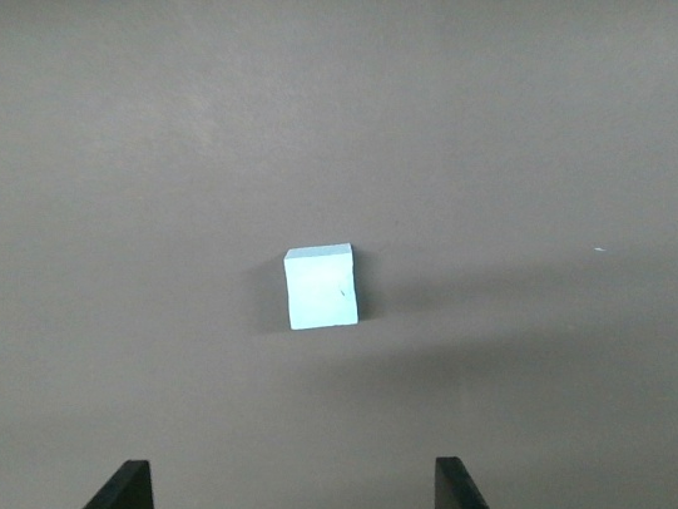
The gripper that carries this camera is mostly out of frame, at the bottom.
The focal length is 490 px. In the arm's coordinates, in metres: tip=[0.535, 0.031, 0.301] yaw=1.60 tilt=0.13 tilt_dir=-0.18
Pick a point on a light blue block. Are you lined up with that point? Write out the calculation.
Light blue block: pixel (320, 282)
Where the gripper would land: (322, 314)
Offset right in the image ~ -0.001 m
Offset up in the image ~ 0.028 m
Image right, in the arm's axes = (cos(yaw), sin(yaw)) = (cos(1.60), sin(1.60)) = (-0.029, 1.000)
Image up, in the arm's axes = (-sin(yaw), cos(yaw)) = (-1.000, -0.029)
Move = offset right * image right + offset up * image up = -0.001 * (-0.029, 1.000) + 0.028 * (-1.000, -0.029) = (-0.028, -0.002) m
New position = tip + move = (0.535, 0.031) + (-0.028, -0.002) = (0.507, 0.029) m
Length of the move = sqrt((-0.028)**2 + (-0.002)**2) = 0.028 m
Lined up (within 0.02 m)? 0.028 >= 0.02, so no
